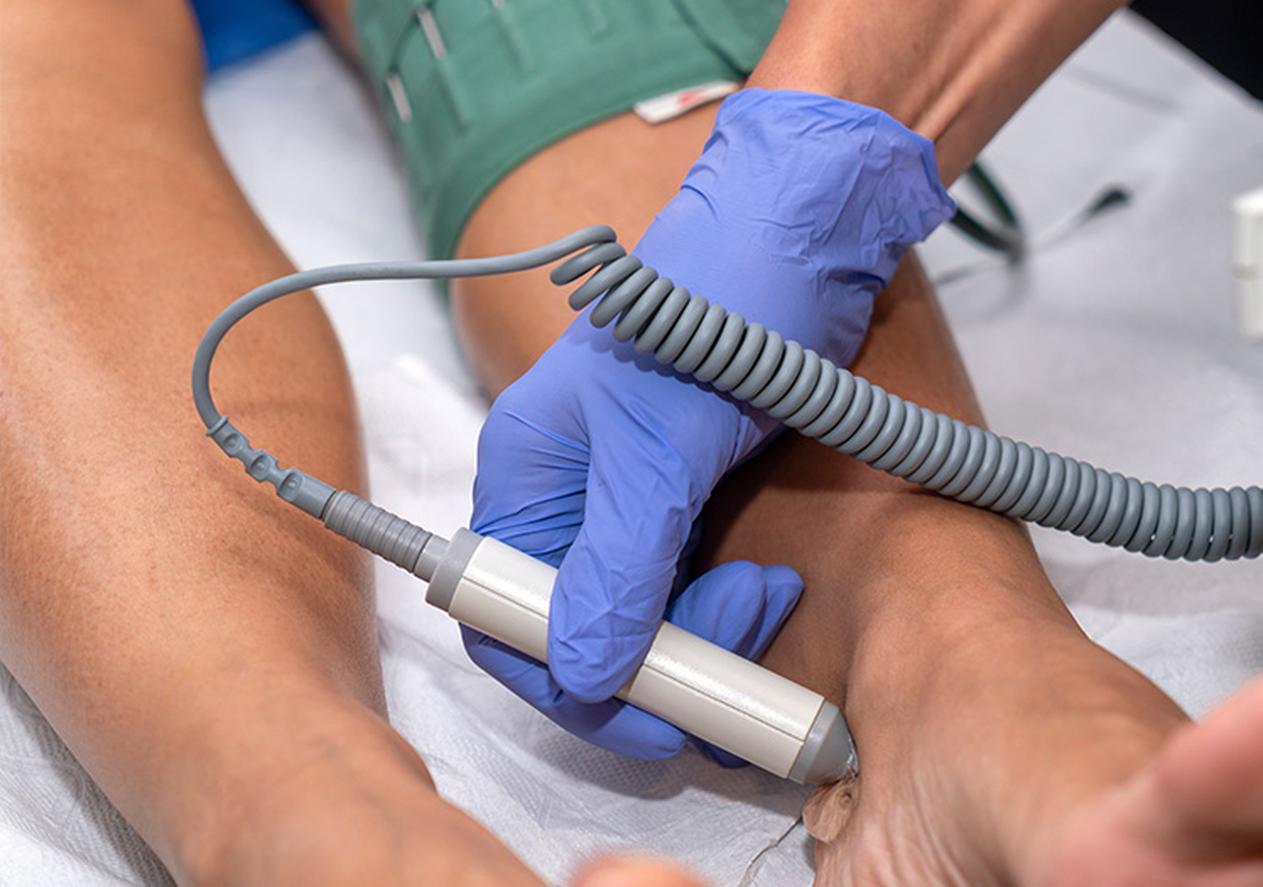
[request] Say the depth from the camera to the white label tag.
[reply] 58.9 centimeters
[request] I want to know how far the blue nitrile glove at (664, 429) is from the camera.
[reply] 46.4 centimeters
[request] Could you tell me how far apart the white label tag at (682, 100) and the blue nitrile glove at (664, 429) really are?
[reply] 16.7 centimeters
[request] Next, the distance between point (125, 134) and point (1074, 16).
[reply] 30.3 centimeters
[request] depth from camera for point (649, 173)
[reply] 57.5 centimeters
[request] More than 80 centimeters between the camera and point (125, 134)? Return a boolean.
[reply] False
